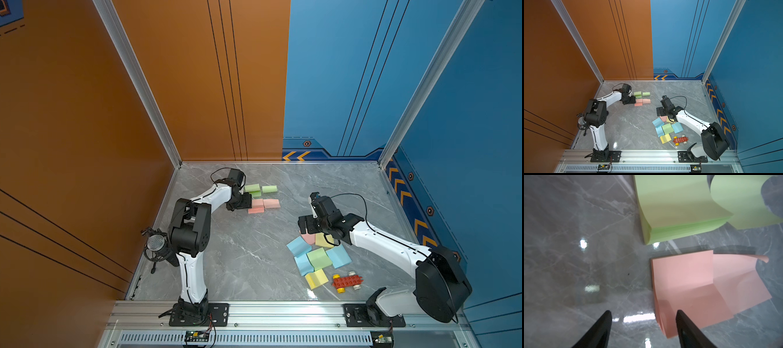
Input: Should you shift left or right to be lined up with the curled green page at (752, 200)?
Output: right
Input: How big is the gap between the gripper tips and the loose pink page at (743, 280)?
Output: 144 mm
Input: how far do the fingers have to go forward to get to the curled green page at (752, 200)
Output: 72 mm
